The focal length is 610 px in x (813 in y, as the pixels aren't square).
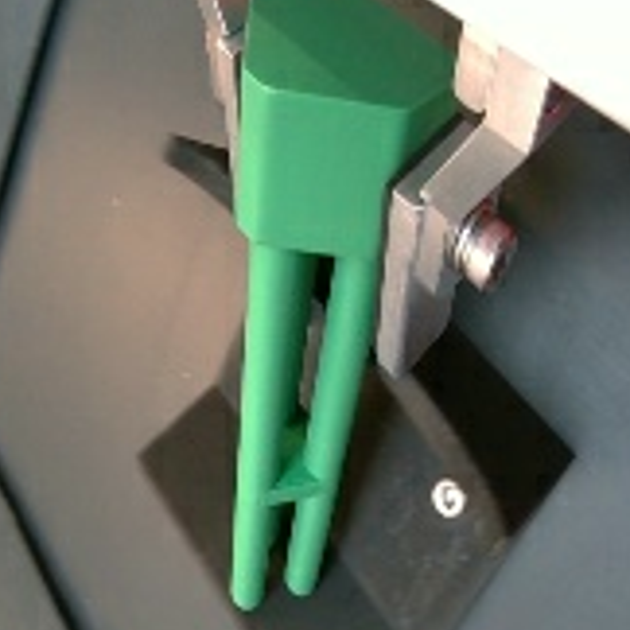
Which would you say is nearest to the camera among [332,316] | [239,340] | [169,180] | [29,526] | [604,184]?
[332,316]

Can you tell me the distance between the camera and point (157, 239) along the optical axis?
28.2cm

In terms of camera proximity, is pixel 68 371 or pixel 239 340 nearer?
pixel 239 340

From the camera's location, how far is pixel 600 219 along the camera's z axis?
182 mm

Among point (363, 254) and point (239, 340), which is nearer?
point (363, 254)

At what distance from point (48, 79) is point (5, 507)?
0.18m

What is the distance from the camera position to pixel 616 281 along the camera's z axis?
0.590 ft

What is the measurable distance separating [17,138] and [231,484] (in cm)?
20.7

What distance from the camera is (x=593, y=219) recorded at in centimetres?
18.3

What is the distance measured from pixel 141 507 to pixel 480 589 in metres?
0.17

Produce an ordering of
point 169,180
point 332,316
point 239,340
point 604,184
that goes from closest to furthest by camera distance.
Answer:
point 332,316 < point 604,184 < point 239,340 < point 169,180

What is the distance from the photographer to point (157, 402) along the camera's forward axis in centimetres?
28.4

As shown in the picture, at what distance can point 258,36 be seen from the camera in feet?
0.39

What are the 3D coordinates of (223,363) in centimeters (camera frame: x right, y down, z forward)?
(-3.8, 1.6, 25.3)

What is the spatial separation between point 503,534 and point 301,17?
0.294 ft

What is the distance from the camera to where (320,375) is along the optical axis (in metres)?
0.15

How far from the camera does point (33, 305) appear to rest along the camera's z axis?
1.097ft

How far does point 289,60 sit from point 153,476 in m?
0.16

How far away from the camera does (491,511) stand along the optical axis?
13.0cm

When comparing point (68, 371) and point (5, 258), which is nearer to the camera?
point (68, 371)

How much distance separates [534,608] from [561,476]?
4.2cm

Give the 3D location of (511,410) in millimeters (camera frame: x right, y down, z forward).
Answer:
(58, 21, 180)

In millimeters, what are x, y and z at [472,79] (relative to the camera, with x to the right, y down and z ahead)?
(27, -31, 109)
